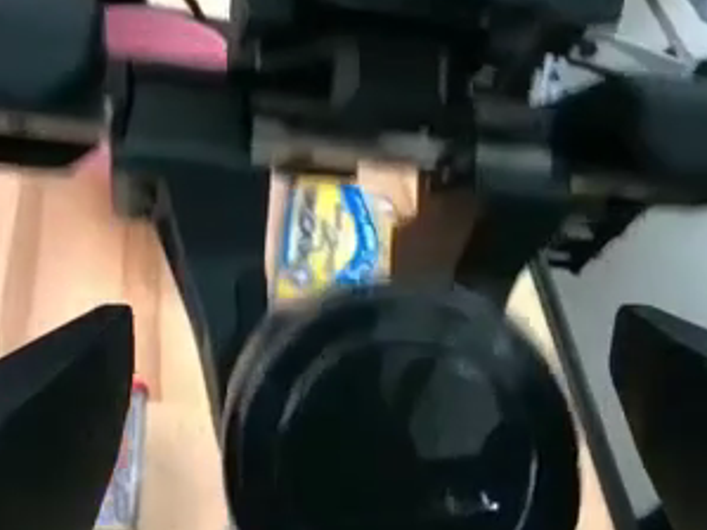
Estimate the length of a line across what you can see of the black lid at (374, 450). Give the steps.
Actual size ≈ 4.1 cm
Opposite edges: (225, 453), (575, 448)
Apparent size = √((575 - 225)² + (453 - 448)²) = 350 px
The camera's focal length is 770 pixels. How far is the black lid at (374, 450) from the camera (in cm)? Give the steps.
Distance = focal length × actual size / apparent size = 770 × 4.1 / 350 = 9.0 cm
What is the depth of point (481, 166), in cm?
16.5
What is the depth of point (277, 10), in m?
0.143
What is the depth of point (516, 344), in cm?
9.1
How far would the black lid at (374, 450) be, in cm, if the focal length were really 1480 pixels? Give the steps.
Distance = focal length × actual size / apparent size = 1480 × 4.1 / 350 = 17.3 cm
